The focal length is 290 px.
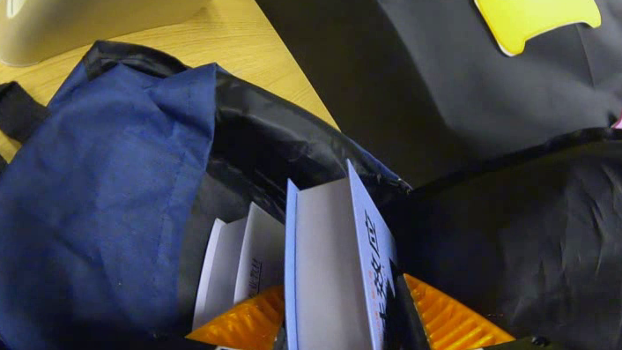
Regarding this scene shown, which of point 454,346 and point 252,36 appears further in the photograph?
point 252,36

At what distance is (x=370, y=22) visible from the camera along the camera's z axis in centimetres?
38.9

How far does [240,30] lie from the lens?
322 millimetres

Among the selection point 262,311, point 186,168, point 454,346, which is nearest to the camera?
point 454,346

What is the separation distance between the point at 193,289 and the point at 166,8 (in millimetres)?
229

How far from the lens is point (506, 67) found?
0.366 m

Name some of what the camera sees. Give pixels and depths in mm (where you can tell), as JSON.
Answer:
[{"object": "schoolbag", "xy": [99, 200]}, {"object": "wooden table", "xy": [249, 37], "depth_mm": 338}]

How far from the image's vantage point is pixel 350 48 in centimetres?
42.4

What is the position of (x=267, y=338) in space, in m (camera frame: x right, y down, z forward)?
(-0.018, 0.067, 0.085)

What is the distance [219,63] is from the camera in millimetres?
267

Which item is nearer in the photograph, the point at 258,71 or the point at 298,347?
the point at 298,347

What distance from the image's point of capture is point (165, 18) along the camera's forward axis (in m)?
0.184

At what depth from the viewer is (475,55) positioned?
1.230ft

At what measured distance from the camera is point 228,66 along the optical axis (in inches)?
11.04

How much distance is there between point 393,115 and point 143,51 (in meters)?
0.426

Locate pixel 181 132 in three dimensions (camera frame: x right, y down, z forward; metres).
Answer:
(-0.074, -0.026, 0.145)

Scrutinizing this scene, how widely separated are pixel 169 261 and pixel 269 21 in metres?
0.452

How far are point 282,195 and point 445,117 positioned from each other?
37.4cm
